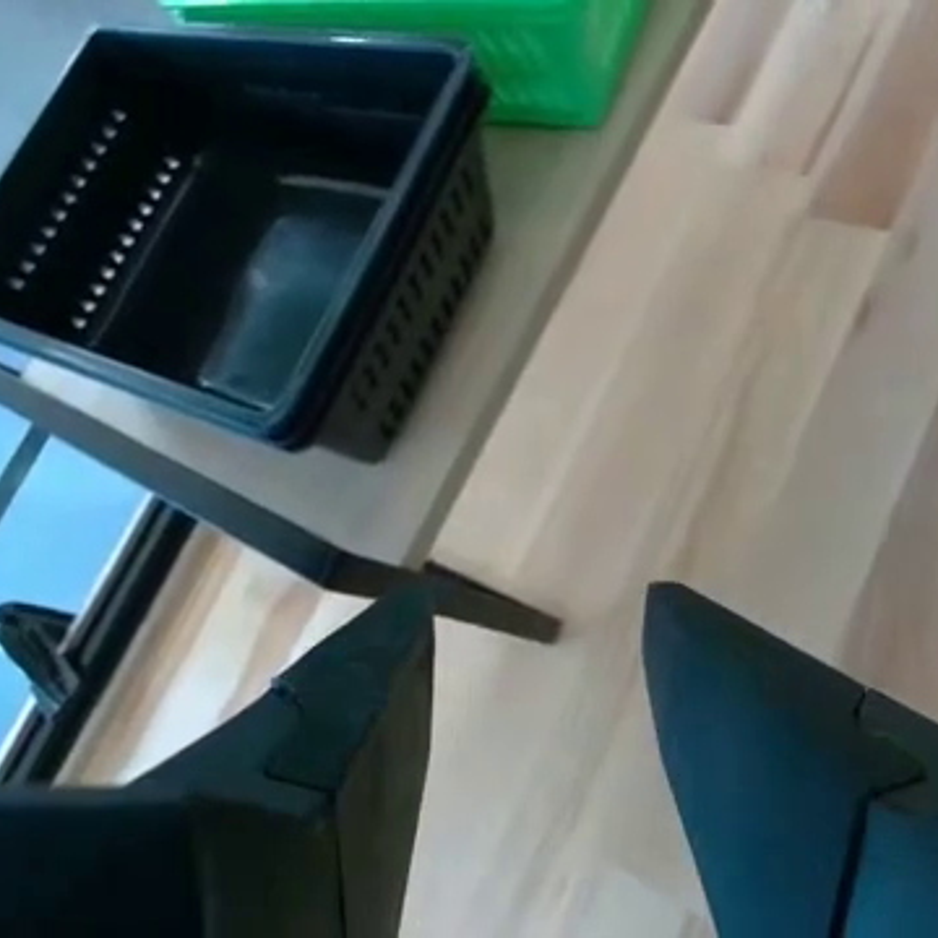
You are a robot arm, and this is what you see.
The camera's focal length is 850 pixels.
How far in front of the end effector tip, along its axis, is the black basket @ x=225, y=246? About 0.215 meters.
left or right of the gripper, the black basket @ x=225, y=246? It's left for the black basket @ x=225, y=246.
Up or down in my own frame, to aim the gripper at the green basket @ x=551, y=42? Move the gripper up.
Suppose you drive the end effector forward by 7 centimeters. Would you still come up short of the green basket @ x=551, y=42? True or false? true
